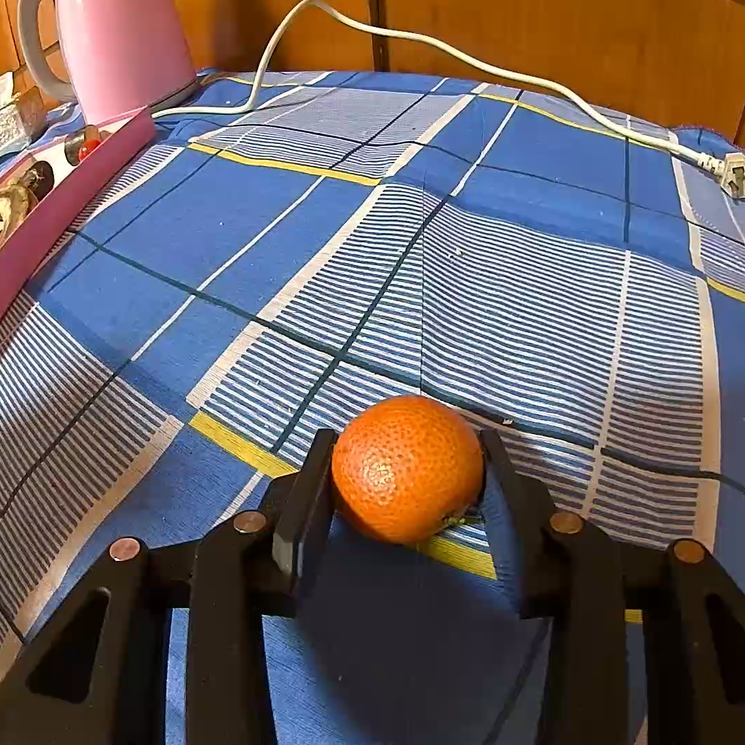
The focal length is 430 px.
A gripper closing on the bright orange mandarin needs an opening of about 36 mm.
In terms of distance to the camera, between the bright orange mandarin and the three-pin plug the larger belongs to the three-pin plug.
